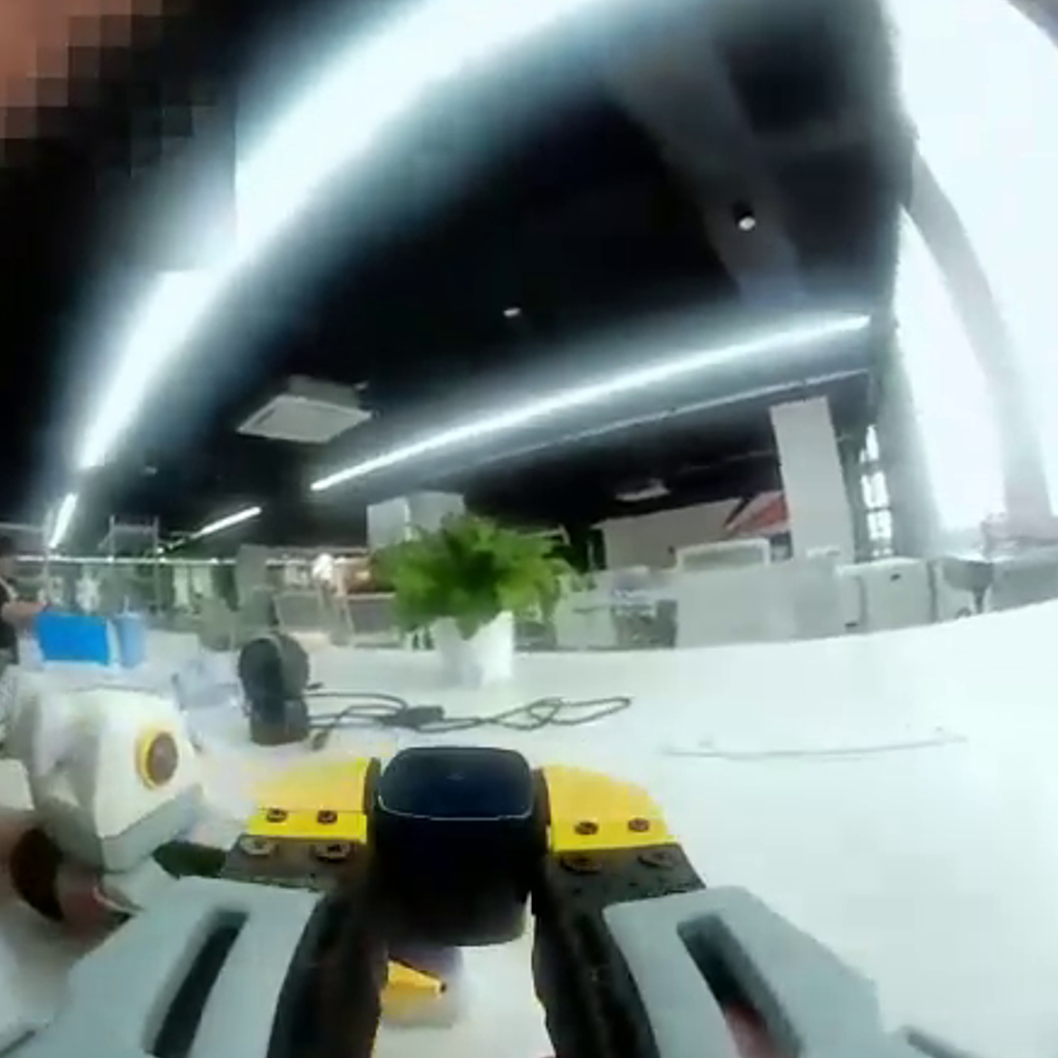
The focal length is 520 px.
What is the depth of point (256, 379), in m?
3.538
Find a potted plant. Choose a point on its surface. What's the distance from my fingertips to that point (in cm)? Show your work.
Where the fingertips would meet: pixel (521, 732), depth ≈ 12.8 cm
Potted plant: pixel (467, 576), depth ≈ 89.0 cm
Ahead = object depth - fingertip depth = 89.0 - 12.8 = 76.2 cm
Right of the fingertips ≈ -3.1 cm
Down from the fingertips ≈ 3.9 cm
Total distance = √(ahead² + right² + down²) = √(76.2² + (-3.1)² + 3.9²) = 76.4 cm
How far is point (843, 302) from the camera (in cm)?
285.9
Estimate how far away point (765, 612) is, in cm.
118.9
